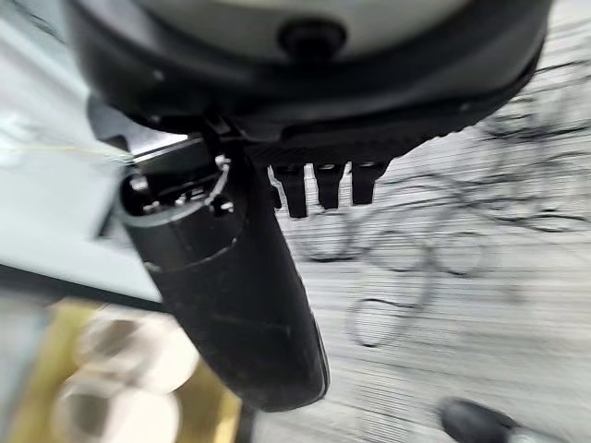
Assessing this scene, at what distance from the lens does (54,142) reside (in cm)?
98.3

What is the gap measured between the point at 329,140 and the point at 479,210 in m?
0.604

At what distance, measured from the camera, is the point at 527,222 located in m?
0.504

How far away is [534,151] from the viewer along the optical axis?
1.781 feet

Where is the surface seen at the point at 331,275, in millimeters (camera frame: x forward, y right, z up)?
(657, 89, -106)

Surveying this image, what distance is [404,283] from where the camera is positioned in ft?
1.862

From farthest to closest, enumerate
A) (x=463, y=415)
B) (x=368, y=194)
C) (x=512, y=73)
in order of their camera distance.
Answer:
(x=463, y=415) → (x=368, y=194) → (x=512, y=73)

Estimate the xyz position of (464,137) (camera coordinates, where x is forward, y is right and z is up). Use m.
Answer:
(0.626, 0.383, 0.208)

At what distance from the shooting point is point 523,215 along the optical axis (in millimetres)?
511

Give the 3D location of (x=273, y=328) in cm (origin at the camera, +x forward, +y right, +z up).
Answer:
(6.8, -0.5, -2.4)

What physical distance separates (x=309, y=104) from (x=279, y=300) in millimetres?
43

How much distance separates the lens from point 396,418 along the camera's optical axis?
1.647 ft

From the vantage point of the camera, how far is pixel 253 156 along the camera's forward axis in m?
0.065

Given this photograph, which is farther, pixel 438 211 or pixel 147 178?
pixel 438 211

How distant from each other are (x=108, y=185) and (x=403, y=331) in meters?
1.177

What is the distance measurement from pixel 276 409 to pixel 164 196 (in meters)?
0.074

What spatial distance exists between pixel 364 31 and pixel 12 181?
4.019 feet

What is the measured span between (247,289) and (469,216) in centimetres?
61.0

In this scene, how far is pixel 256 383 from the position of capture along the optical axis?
0.254 feet

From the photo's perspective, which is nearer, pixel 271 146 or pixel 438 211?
pixel 271 146

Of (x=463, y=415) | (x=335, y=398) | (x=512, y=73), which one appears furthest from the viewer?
(x=335, y=398)

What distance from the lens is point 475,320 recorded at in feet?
1.609

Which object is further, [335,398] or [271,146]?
[335,398]
